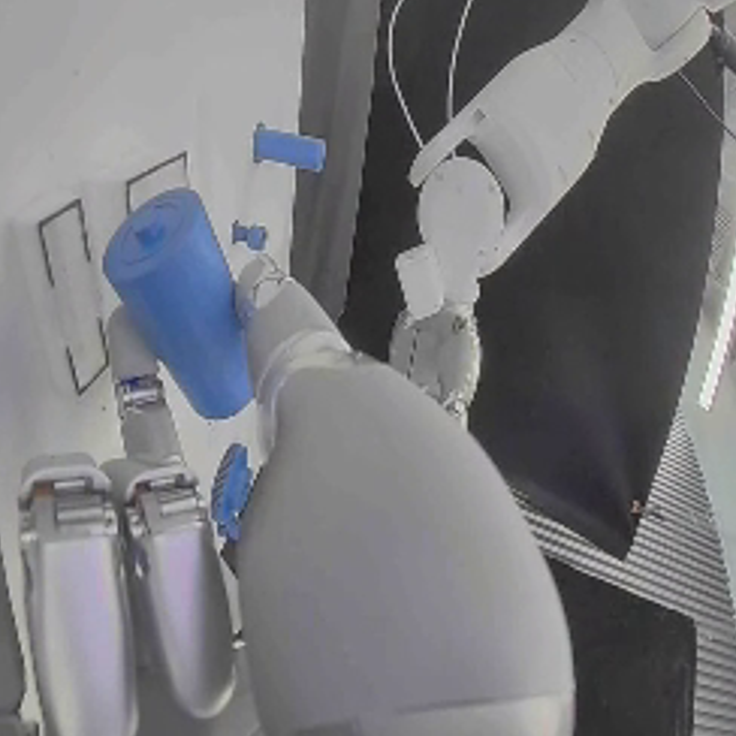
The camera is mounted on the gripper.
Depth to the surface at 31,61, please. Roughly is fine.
8 cm

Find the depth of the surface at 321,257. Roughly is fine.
54 cm

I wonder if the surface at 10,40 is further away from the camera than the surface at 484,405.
no

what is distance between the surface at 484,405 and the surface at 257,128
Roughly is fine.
96 cm

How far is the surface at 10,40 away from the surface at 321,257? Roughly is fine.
47 cm

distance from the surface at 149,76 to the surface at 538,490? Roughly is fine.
126 cm

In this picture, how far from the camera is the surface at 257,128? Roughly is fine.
24 cm

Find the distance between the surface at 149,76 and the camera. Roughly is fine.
14 cm

